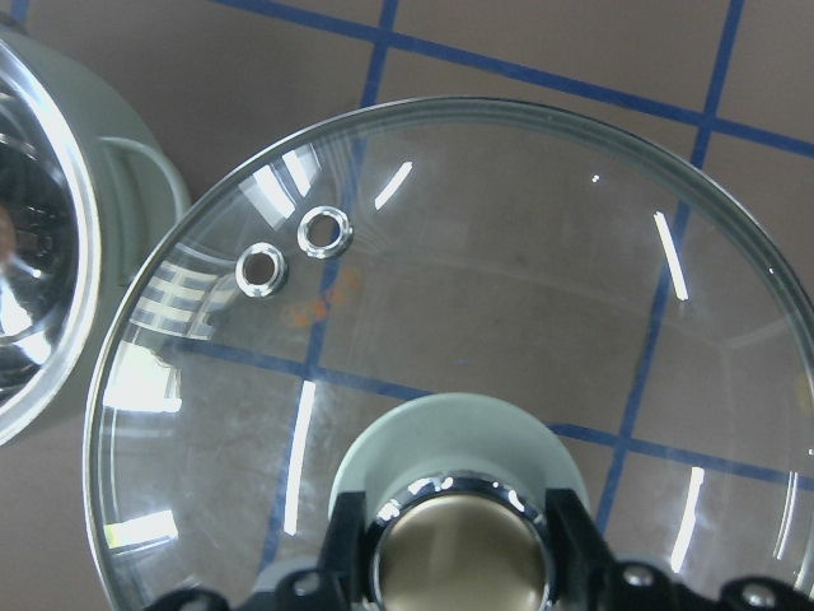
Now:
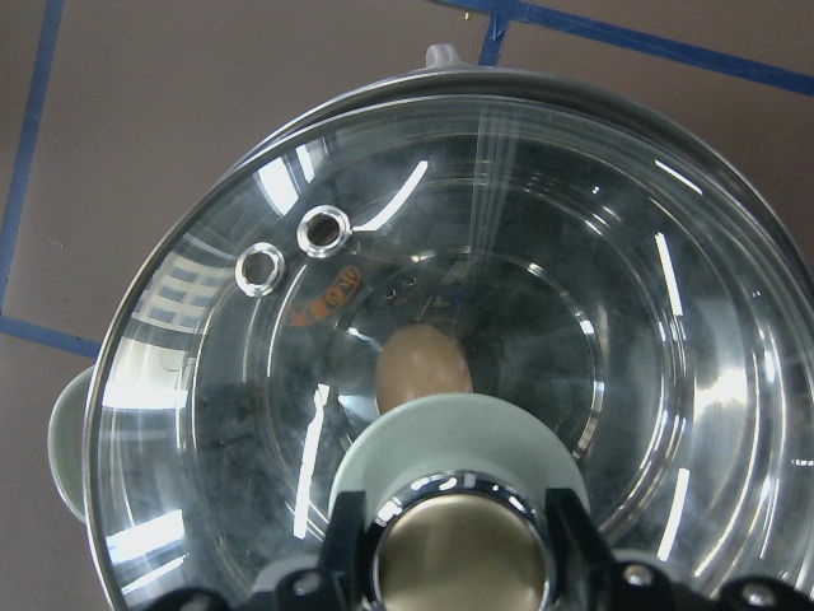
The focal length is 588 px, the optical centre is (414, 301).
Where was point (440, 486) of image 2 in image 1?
moved
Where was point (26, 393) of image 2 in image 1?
out of view
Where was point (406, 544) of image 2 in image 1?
moved
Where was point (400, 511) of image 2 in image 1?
moved
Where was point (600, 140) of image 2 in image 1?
moved
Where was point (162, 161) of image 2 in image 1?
out of view
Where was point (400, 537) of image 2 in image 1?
moved
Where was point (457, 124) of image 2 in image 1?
moved
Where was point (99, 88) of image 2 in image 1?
out of view
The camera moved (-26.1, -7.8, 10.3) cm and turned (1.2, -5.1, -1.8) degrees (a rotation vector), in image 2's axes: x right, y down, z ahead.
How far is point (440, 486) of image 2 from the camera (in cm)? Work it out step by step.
Same point in image 1: it moved, so can't triangulate
Depth: about 13.1 cm
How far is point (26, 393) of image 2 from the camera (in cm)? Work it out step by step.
Same point in image 1: out of view, so can't triangulate
Depth: about 34.4 cm
